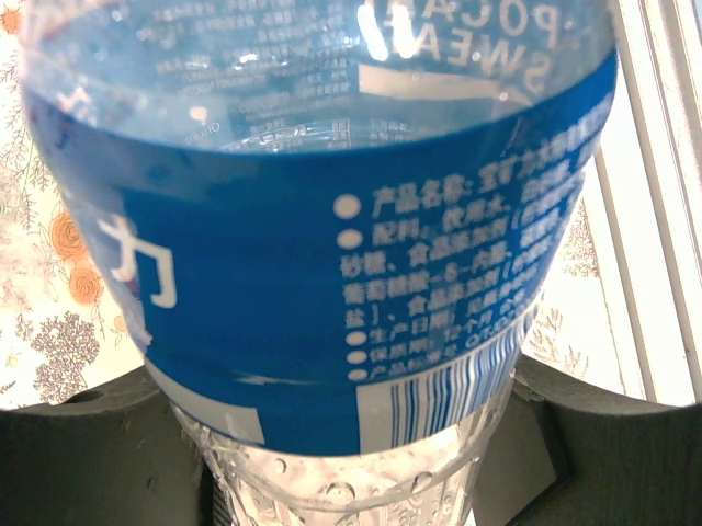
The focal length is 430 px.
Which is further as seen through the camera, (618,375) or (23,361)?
(23,361)

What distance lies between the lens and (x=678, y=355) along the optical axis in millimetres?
280

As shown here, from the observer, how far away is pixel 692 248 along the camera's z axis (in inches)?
10.91

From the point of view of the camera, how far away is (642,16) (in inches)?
10.89

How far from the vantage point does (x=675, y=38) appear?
0.900 ft

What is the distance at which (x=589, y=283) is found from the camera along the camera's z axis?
0.936ft

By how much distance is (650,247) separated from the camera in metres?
0.28

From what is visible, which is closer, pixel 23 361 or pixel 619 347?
pixel 619 347

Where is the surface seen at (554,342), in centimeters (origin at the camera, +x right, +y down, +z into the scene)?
(14.1, 5.3, 28.9)

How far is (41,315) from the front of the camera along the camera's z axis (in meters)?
0.34

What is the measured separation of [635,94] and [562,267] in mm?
123

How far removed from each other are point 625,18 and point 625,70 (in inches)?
1.33

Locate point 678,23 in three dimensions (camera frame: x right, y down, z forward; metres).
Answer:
(0.213, -0.154, 0.274)

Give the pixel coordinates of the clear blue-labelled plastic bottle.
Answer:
(329, 274)

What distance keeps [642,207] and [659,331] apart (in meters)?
0.08

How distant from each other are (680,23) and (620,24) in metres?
0.04

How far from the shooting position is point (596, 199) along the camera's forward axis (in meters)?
0.28
